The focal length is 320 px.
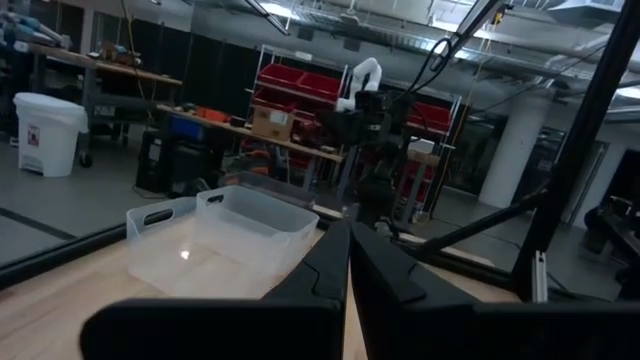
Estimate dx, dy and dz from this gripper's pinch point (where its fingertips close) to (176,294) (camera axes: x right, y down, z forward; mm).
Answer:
(-196, 124, 302)

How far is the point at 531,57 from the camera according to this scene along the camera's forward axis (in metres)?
4.25

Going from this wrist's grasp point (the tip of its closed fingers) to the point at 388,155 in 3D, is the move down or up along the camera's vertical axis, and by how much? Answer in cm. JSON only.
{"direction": "up", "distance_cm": 7.7}

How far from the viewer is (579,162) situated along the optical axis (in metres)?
0.67

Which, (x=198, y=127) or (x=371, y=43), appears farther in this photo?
(x=371, y=43)

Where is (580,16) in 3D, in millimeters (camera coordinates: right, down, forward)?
(2703, -1740, 3352)

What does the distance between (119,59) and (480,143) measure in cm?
495.0

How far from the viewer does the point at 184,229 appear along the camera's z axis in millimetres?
582

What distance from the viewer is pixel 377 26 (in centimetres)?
435.0

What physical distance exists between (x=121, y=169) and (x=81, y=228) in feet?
4.56

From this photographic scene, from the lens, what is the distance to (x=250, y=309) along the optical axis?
1.37 inches

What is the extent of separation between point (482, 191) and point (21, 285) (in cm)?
552.6

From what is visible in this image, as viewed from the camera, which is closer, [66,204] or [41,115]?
[66,204]

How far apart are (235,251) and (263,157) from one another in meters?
2.54

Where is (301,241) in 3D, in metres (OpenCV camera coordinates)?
(-0.035, 0.101, 0.557)

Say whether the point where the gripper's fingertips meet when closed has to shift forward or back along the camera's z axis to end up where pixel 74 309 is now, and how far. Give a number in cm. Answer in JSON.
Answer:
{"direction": "forward", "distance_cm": 23.6}

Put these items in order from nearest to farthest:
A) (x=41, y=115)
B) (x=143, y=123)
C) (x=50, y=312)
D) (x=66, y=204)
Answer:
(x=50, y=312)
(x=66, y=204)
(x=41, y=115)
(x=143, y=123)

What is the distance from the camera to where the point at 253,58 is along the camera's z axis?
14.580ft

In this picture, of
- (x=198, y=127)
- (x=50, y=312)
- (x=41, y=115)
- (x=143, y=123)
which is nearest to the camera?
(x=50, y=312)

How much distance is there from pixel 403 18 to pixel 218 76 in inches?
101.49

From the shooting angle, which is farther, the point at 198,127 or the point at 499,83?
the point at 499,83

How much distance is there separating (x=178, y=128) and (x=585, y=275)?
470.1cm

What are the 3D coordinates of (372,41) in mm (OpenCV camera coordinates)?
(739, -2073, 4731)

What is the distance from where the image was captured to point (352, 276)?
3.63 inches

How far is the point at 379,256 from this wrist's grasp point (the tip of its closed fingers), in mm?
32

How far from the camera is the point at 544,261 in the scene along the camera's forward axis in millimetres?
699

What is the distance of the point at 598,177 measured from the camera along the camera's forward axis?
4.67 meters
